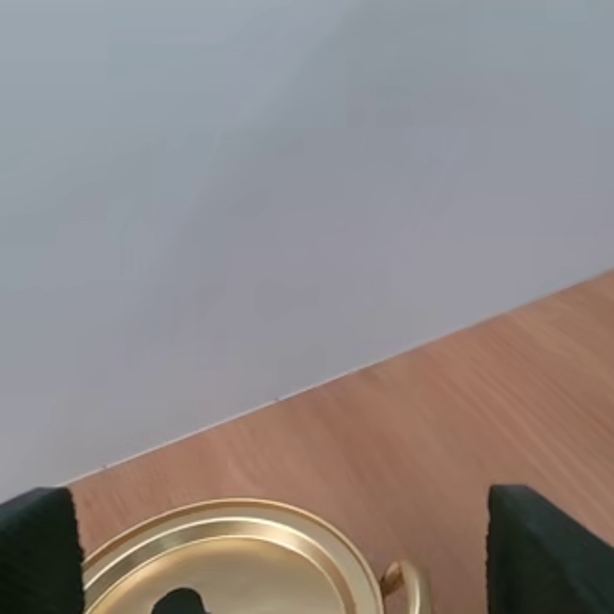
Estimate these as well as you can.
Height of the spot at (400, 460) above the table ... 0 mm.
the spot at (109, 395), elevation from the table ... 57 mm.
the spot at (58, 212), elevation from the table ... 192 mm.
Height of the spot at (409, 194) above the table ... 131 mm.
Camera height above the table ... 348 mm.
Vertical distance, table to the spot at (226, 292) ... 104 mm.
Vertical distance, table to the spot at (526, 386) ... 0 mm.
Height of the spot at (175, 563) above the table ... 69 mm.
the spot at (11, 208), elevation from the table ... 204 mm.
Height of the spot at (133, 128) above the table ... 229 mm.
